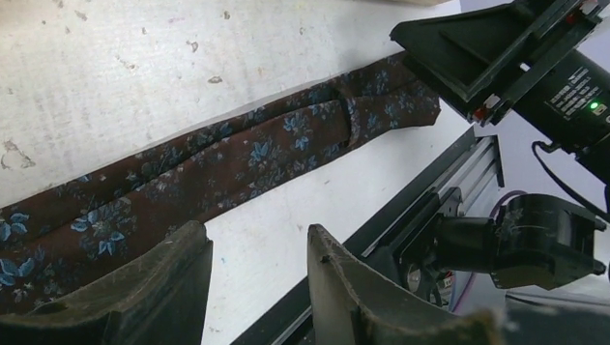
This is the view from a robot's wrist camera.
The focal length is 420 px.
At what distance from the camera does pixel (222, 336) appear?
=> 25.1 cm
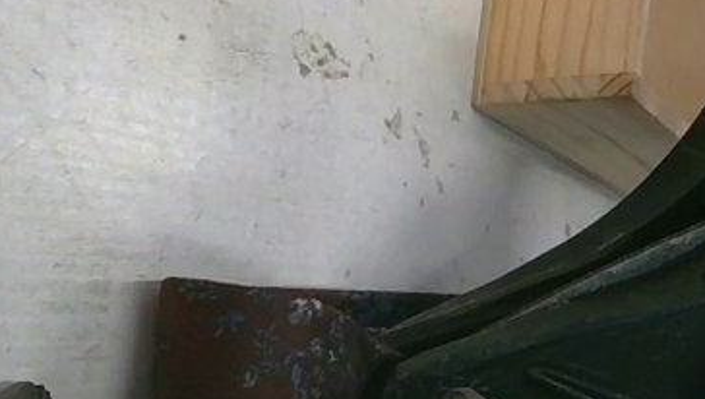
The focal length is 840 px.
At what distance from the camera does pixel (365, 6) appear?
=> 22.5 cm
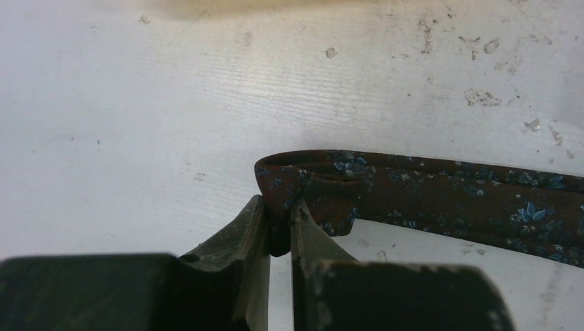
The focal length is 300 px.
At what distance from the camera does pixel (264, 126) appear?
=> 21.0 cm
